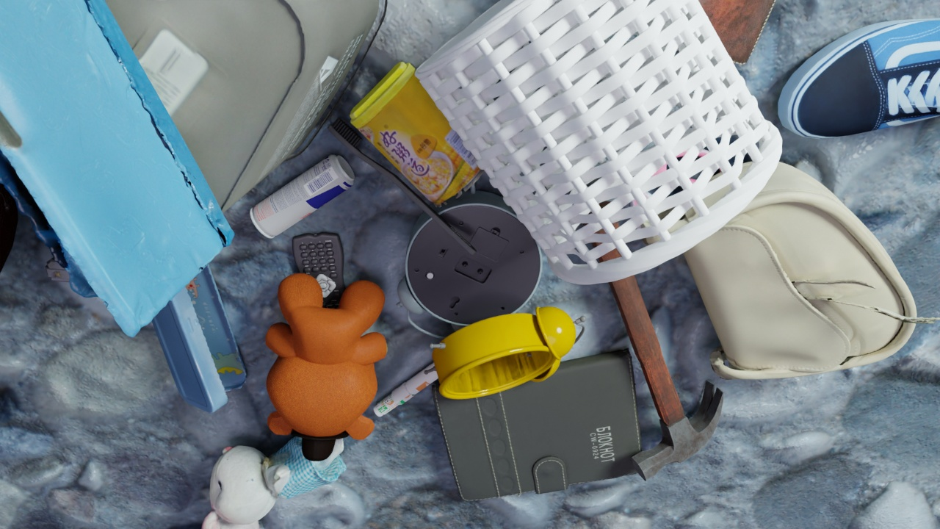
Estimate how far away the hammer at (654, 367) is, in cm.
66.2
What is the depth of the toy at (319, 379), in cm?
62.9
